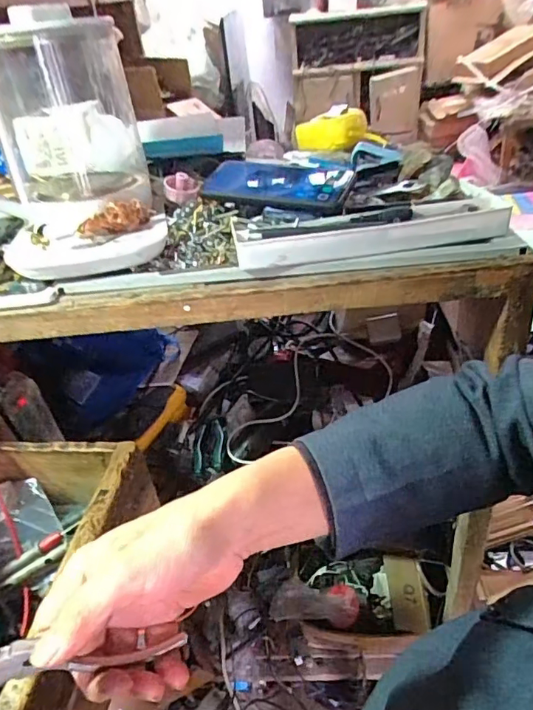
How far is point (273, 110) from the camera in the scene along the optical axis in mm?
2413

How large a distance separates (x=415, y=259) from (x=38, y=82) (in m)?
0.42

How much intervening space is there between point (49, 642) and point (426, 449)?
25.6 centimetres

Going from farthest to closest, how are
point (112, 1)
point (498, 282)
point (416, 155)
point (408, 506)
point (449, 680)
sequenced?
point (112, 1) → point (416, 155) → point (498, 282) → point (449, 680) → point (408, 506)

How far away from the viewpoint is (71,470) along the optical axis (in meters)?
0.50

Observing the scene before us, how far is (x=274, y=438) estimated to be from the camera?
2.772 ft

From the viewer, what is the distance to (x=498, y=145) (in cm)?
228.6

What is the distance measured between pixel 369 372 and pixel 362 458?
18.24 inches

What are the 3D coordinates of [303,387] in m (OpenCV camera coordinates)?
(0.058, 0.054, 0.829)

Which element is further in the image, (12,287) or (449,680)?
(12,287)

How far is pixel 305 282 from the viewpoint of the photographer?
51.7cm

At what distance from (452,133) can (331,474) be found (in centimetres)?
269.3

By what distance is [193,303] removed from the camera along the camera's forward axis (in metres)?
0.53

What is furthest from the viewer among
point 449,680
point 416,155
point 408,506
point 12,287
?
point 416,155

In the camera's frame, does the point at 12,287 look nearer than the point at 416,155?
Yes

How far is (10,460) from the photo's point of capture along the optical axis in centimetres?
49.7

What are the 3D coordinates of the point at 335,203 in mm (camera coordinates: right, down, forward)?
(71, -154, 560)

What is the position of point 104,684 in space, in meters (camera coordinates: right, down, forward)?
(-0.090, 0.184, 0.274)

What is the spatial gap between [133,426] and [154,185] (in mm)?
415

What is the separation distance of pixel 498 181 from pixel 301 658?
2.14 m

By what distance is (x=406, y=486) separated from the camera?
1.145ft

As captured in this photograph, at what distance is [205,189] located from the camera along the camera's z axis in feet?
2.07

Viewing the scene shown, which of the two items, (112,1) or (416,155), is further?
(112,1)
